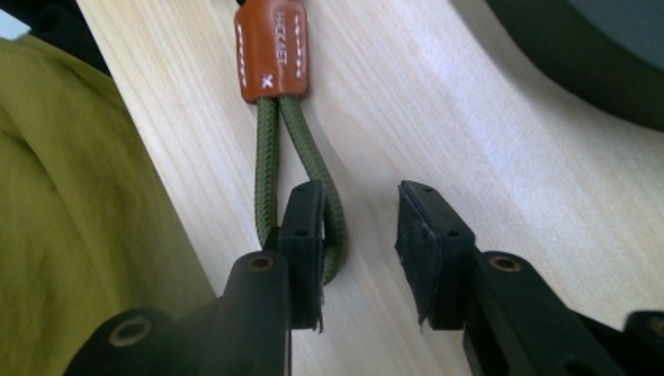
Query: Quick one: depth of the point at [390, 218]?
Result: Depth: 0.118 metres.
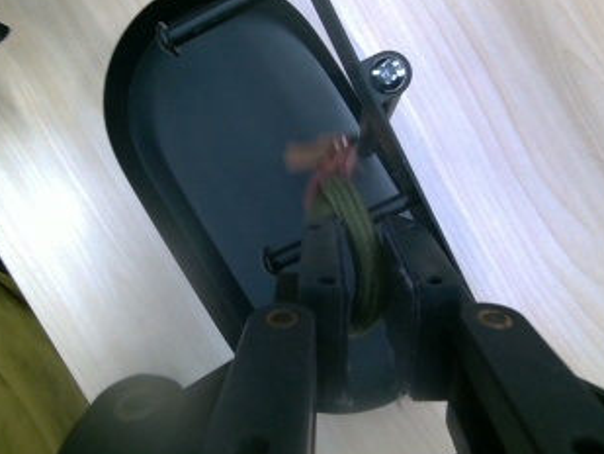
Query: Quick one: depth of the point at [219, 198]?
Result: Depth: 0.303 metres.
